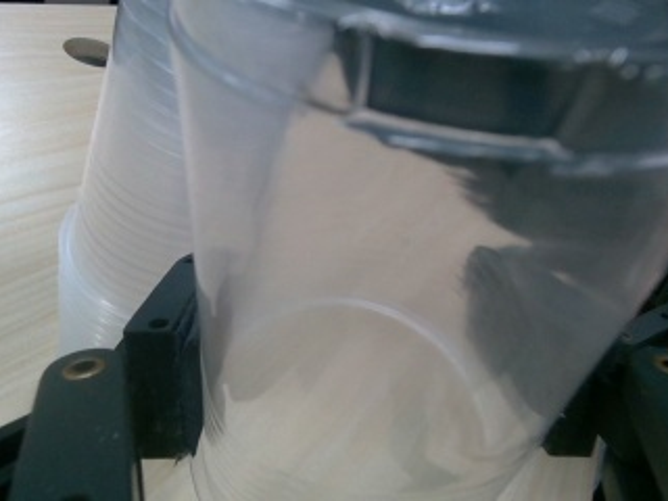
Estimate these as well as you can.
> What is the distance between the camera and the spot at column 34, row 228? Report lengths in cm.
24.8 cm from the camera.
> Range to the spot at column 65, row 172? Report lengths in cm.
I'd say 28.5 cm.
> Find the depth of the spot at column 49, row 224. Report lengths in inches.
The depth is 10.0 in.
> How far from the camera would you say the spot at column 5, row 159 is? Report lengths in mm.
Roughly 270 mm.
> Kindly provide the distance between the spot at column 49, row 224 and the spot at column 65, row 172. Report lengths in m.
0.049 m or so.
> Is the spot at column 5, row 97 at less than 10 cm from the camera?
no
